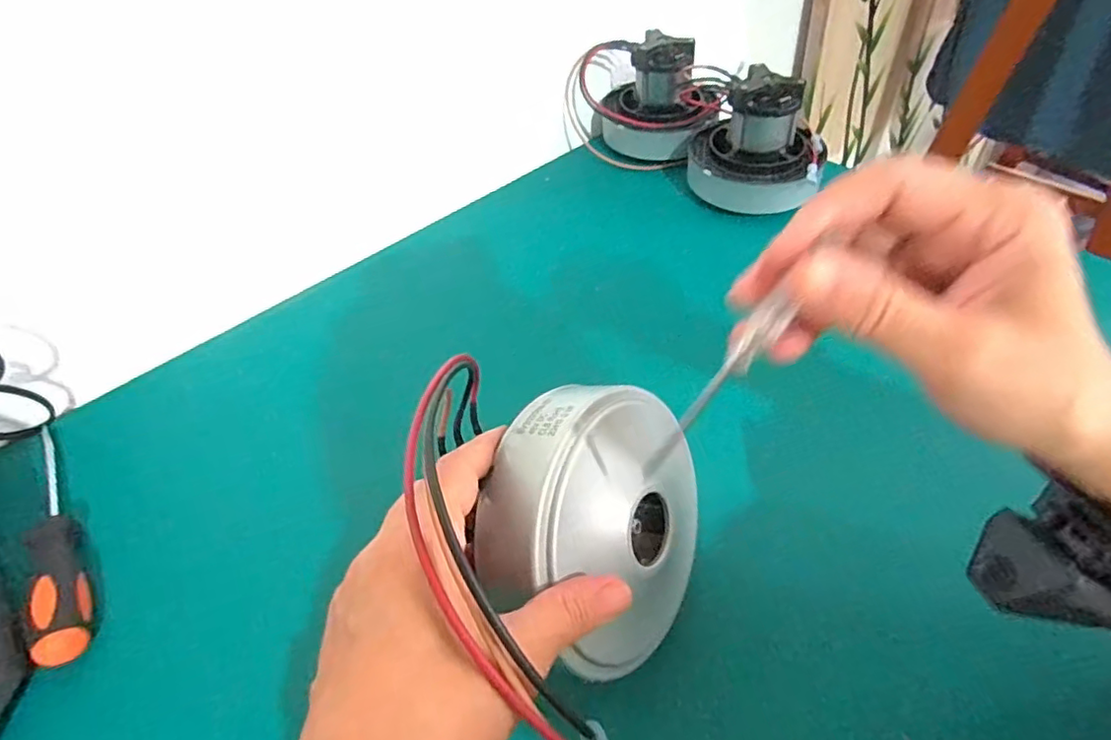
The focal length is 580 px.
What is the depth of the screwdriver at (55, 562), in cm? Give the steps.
Opposite edges: (47, 424), (47, 669)
Real size across the line of sight ≈ 14.3 cm
Apparent size = 669 − 424 = 245 px
Distance from the camera = focal length × real size / apparent size = 580 × 14.3 / 245 = 33.9 cm
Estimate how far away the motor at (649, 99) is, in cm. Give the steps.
Opposite edges: (564, 97), (727, 97)
Real size across the line of sight ≈ 17.0 cm
Apparent size = 727 − 564 = 163 px
Distance from the camera = focal length × real size / apparent size = 580 × 17.0 / 163 = 60.5 cm
